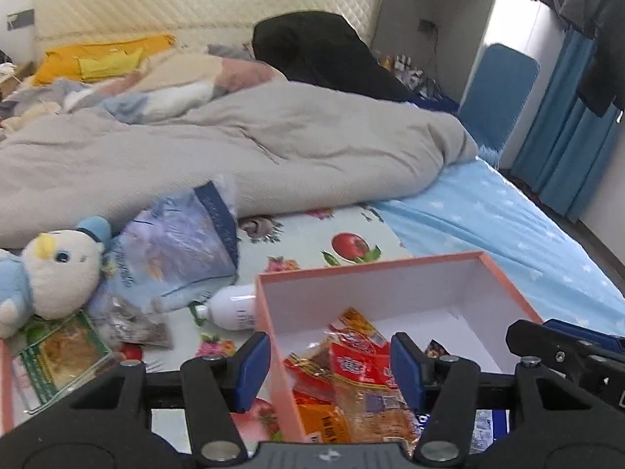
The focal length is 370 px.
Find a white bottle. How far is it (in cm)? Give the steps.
Pixel: (231, 311)
Opposite edges: (225, 287), (225, 330)
Span in the image = 330 - 287 = 43 px
True span ≈ 5.6 cm
Depth = focal length · true span / span in the image = 370 · 5.6 / 43 = 48.2 cm
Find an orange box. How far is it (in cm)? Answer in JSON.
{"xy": [456, 303], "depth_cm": 57.6}
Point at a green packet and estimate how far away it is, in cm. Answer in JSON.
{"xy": [61, 357], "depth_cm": 36.9}
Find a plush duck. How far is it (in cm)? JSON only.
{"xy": [29, 274], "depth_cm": 36.3}
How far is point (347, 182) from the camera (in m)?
0.72
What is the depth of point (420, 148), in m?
0.83
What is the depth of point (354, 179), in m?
0.73
